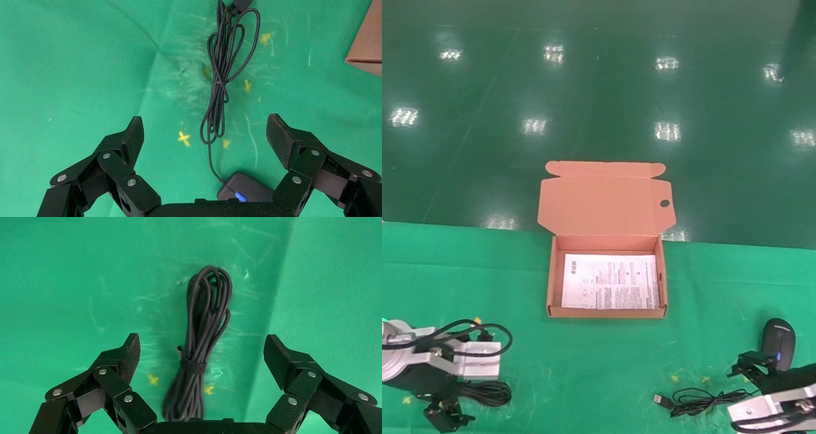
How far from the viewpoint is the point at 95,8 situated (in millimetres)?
182

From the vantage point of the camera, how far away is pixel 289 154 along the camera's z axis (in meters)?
0.116

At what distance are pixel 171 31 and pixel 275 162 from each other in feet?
0.762

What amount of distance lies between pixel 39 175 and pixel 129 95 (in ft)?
0.438

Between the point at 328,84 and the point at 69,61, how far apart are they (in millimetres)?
319

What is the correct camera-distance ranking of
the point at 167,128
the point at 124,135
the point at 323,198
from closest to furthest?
the point at 124,135 < the point at 167,128 < the point at 323,198

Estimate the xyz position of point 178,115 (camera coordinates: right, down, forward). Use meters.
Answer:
(-0.016, 0.006, 0.233)

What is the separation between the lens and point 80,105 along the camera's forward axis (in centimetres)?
20.4

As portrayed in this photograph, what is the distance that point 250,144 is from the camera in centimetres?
27.1

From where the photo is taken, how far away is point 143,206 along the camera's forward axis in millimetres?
70

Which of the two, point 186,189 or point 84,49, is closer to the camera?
point 84,49

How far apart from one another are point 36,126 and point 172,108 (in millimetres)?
141

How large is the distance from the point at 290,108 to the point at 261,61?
0.083 meters

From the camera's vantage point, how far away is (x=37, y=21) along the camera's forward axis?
0.174m

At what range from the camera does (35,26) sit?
0.175 meters

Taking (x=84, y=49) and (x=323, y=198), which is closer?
(x=84, y=49)

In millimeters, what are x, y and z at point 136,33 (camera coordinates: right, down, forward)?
(-56, -78, 197)

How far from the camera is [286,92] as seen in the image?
25.8 cm

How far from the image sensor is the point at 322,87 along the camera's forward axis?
10.60 inches

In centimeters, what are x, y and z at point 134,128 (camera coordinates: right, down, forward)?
(-3.8, 1.2, 13.0)

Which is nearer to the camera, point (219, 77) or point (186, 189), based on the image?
point (219, 77)

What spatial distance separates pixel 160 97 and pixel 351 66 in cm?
26.6

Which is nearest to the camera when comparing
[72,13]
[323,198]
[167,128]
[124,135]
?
[124,135]
